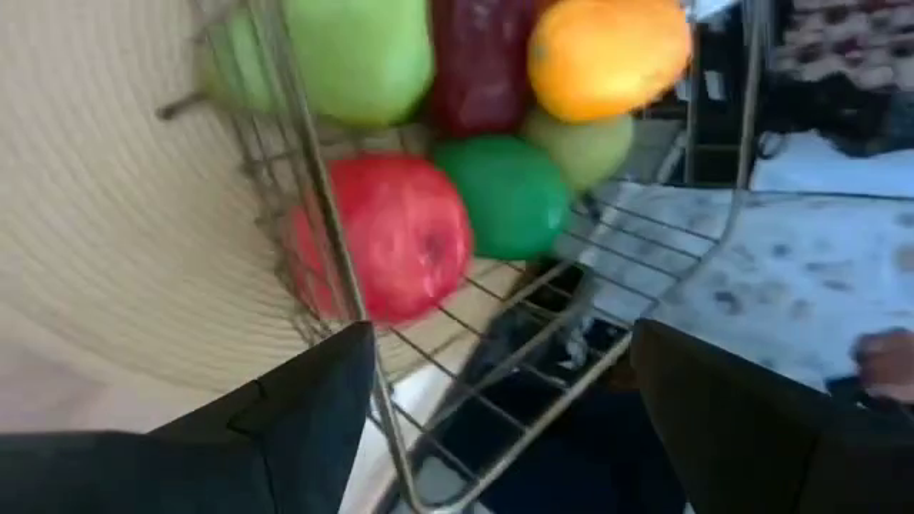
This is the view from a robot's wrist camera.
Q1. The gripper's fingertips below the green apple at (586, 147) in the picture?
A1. Yes.

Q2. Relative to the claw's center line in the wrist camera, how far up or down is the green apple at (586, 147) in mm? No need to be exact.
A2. 29 millimetres up.

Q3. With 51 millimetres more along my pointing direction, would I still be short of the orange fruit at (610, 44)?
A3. Yes.

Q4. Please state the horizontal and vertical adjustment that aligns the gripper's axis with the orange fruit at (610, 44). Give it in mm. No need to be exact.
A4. 54 millimetres to the right, 76 millimetres up.

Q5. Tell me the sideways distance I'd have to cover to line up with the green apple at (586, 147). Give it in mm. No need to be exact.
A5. 55 millimetres to the right.

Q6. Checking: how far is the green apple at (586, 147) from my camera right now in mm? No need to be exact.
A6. 244 millimetres.

